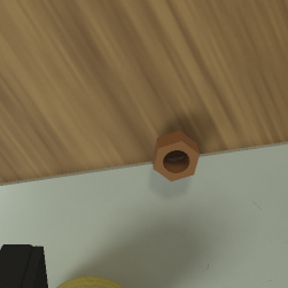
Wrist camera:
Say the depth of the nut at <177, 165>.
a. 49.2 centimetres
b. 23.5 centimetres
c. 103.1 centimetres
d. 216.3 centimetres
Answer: b
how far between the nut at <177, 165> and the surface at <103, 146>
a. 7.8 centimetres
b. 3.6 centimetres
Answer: b
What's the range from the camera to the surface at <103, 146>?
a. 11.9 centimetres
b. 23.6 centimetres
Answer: b
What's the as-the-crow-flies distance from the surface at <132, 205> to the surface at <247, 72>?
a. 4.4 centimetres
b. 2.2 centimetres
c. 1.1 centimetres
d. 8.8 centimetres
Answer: d
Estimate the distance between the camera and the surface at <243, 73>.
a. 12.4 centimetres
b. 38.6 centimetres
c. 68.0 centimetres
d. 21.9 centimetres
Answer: d
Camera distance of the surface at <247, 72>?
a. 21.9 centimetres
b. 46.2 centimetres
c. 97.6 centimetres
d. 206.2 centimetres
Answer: a
